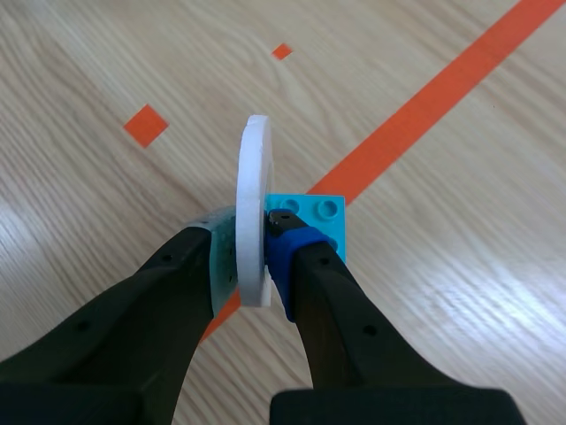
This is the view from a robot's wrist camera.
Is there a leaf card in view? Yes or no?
No
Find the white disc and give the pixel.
(x=255, y=208)
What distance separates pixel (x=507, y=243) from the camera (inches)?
6.9 inches
